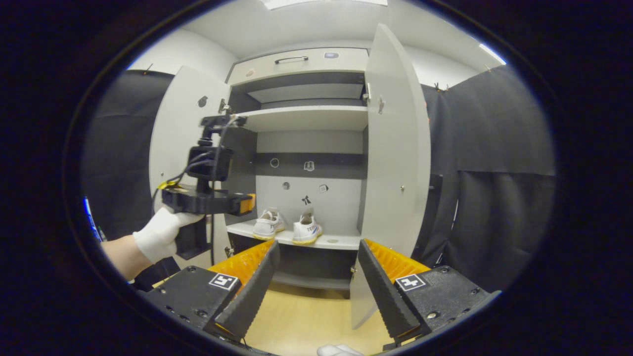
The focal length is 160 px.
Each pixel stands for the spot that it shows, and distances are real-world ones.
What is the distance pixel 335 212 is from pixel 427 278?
2.091 ft

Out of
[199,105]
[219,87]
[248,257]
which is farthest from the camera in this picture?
[219,87]

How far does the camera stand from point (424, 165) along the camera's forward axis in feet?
0.439

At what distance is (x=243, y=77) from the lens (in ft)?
1.286

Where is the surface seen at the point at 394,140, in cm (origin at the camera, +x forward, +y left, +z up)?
(20.1, -11.1, 6.7)

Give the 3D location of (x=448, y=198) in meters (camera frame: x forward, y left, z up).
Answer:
(0.797, -0.891, -0.130)

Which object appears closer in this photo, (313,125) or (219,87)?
(219,87)

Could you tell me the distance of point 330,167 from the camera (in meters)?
0.670

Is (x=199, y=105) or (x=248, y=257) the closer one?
(x=248, y=257)

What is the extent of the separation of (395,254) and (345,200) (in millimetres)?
574

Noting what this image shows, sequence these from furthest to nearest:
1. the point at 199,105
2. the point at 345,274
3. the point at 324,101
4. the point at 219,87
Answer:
the point at 324,101 → the point at 345,274 → the point at 219,87 → the point at 199,105

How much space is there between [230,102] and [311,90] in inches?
12.46

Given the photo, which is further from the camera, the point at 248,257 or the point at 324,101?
the point at 324,101

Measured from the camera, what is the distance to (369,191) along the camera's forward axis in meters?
0.365

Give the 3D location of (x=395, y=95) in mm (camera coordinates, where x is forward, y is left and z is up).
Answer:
(175, -112, 141)

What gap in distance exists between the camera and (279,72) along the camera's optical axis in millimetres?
380

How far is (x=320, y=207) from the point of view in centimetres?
69.6

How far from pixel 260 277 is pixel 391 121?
26.6cm

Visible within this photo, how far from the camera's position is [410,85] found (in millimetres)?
124

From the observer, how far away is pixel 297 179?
696mm

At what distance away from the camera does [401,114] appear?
16.8 cm

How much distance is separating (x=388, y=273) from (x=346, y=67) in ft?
1.785

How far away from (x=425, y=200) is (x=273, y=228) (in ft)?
1.391
